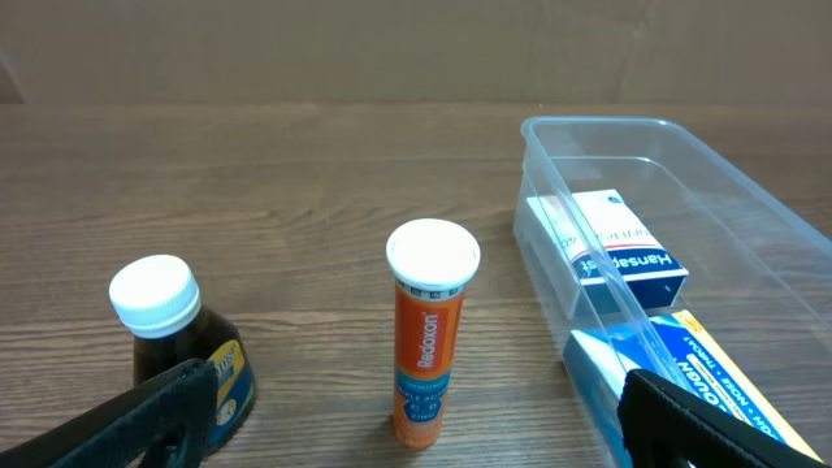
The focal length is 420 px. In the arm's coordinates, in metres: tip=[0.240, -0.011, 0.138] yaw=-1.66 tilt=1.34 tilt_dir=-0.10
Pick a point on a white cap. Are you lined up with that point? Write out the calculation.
White cap: pixel (154, 290)
Spot straight below the gripper: below the picture
Offset right in the picture ≈ -0.102 m
Offset up in the picture ≈ 0.061 m
Picture right, in the arm's axes = (cos(yaw), sin(yaw)) = (cos(-1.66), sin(-1.66)) = (-0.089, -0.996)
Picture up, in the arm's axes = (-sin(yaw), cos(yaw)) = (0.996, -0.089)
Move = offset right × picture right + offset up × picture up = -0.102 × (-0.089, -0.996) + 0.061 × (0.996, -0.089) = (0.070, 0.096) m
New position = tip + move = (0.240, -0.011) + (0.070, 0.096) = (0.310, 0.085) m
Length of the move = √(0.070² + 0.096²) = 0.119 m
Lined up (within 0.02 m)? 0.119 ≥ 0.02, so no
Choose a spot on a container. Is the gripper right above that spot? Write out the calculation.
Container: pixel (755, 255)
Spot straight below the gripper: below the picture
Offset right in the picture ≈ 0.224 m
Offset up in the picture ≈ 0.150 m
Picture right, in the arm's axes = (cos(yaw), sin(yaw)) = (cos(-1.66), sin(-1.66)) = (-0.089, -0.996)
Picture up, in the arm's axes = (-sin(yaw), cos(yaw)) = (0.996, -0.089)
Move = offset right × picture right + offset up × picture up = 0.224 × (-0.089, -0.996) + 0.150 × (0.996, -0.089) = (0.129, -0.236) m
New position = tip + move = (0.240, -0.011) + (0.129, -0.236) = (0.369, -0.247) m
Length of the move = √(0.129² + (-0.236)²) = 0.269 m
Lined up (within 0.02 m)? 0.269 ≥ 0.02, so no
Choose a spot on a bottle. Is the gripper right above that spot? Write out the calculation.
Bottle: pixel (180, 330)
Spot straight below the gripper: below the picture
Offset right in the picture ≈ -0.096 m
Offset up in the picture ≈ 0.058 m
Picture right, in the arm's axes = (cos(yaw), sin(yaw)) = (cos(-1.66), sin(-1.66)) = (-0.089, -0.996)
Picture up, in the arm's axes = (-sin(yaw), cos(yaw)) = (0.996, -0.089)
Move = offset right × picture right + offset up × picture up = -0.096 × (-0.089, -0.996) + 0.058 × (0.996, -0.089) = (0.066, 0.090) m
New position = tip + move = (0.240, -0.011) + (0.066, 0.090) = (0.306, 0.079) m
Length of the move = √(0.066² + 0.090²) = 0.112 m
Lined up (within 0.02 m)? 0.112 ≥ 0.02, so no
